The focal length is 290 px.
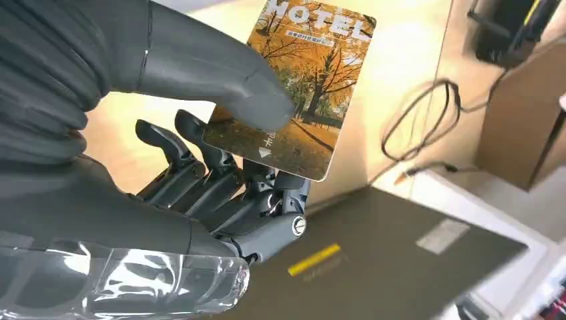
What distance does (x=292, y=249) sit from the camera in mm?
428

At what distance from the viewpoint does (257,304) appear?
349 millimetres

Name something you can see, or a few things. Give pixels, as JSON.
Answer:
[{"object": "card", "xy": [294, 87]}]

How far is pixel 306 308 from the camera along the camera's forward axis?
1.066ft
